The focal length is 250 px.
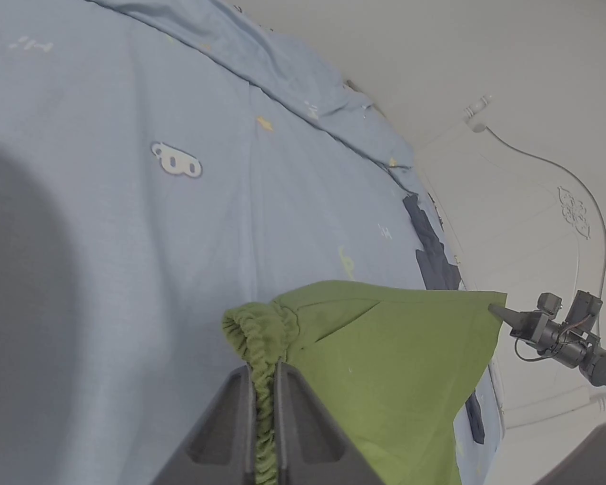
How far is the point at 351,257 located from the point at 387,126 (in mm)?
630

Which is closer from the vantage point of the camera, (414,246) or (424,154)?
(414,246)

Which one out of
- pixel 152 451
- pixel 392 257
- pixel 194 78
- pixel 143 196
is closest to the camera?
pixel 152 451

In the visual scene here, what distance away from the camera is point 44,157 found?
4.27 inches

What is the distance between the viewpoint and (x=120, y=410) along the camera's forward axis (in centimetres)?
9.3

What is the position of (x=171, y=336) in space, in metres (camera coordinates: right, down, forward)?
(-0.081, 0.059, 0.134)

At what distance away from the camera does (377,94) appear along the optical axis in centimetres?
154.4

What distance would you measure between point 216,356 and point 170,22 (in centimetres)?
48.2

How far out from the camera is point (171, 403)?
0.115 meters

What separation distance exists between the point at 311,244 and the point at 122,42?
0.358 meters

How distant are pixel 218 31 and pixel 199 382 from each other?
1.694ft

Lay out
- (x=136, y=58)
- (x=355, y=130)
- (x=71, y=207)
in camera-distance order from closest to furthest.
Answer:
(x=71, y=207) → (x=136, y=58) → (x=355, y=130)

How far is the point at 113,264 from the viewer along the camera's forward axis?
12.5 centimetres

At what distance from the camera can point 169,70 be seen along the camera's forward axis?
245 millimetres

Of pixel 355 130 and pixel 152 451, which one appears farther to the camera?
pixel 355 130

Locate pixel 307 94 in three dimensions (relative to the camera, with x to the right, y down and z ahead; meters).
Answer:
(0.016, -0.304, 0.466)

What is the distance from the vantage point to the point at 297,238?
0.273 metres

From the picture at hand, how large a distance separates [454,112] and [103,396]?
5.379 feet

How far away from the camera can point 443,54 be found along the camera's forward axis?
50.74 inches

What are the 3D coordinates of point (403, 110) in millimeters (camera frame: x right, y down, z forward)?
(679, -852, 1473)

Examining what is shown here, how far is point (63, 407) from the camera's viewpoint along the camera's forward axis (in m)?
0.073

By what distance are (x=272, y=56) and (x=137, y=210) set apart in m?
0.437

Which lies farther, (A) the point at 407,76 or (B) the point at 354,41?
(A) the point at 407,76
